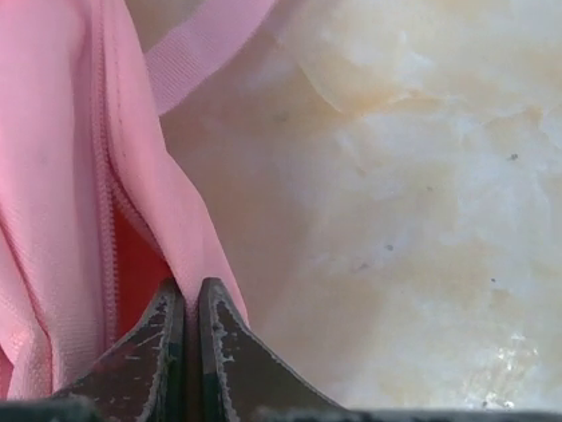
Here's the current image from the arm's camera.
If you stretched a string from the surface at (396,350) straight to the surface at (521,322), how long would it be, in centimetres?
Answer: Approximately 4.5 cm.
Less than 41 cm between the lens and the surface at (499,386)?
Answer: Yes.
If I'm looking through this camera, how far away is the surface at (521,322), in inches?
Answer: That's 8.7 in.
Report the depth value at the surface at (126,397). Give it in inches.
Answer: Somewhere near 2.8 in.
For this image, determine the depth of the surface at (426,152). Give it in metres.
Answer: 0.225 m from the camera.
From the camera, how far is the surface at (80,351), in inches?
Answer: About 5.2 in.
